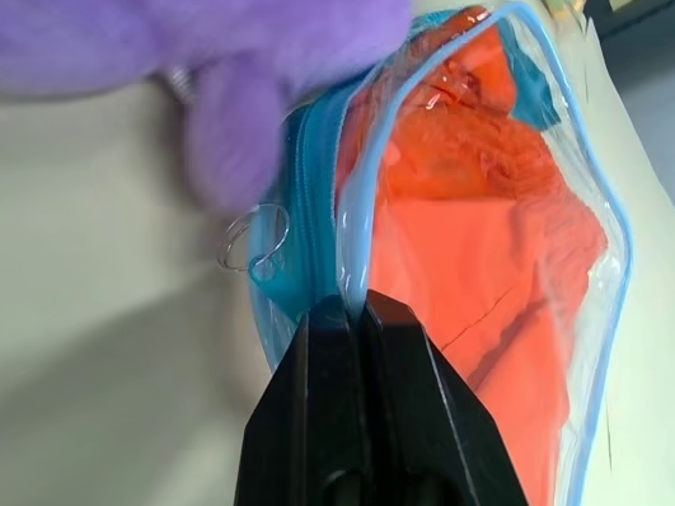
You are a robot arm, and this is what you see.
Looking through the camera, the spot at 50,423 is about 9.1 cm away.
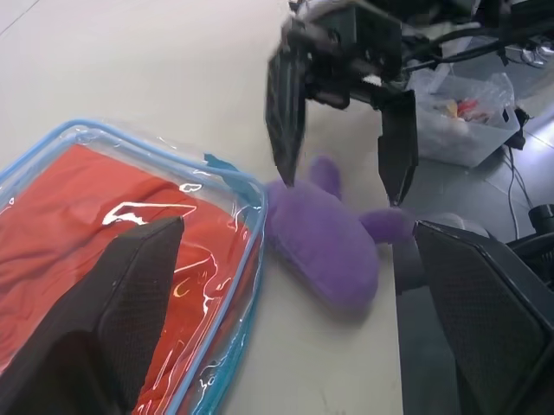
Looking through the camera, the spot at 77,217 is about 23.0 cm away.
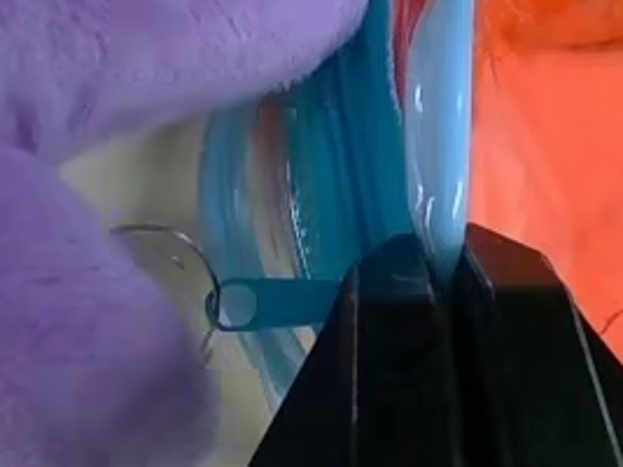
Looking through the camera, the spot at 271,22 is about 9.6 cm away.
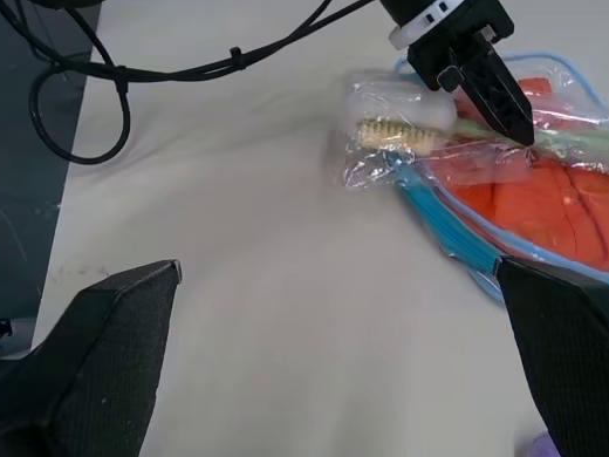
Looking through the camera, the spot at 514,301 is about 9.2 cm away.
